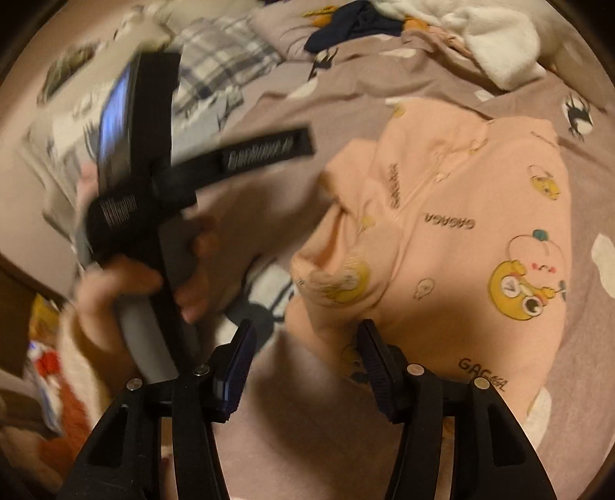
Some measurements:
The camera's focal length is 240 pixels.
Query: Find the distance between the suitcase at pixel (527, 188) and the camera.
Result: not in the image
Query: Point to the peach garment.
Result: (454, 239)
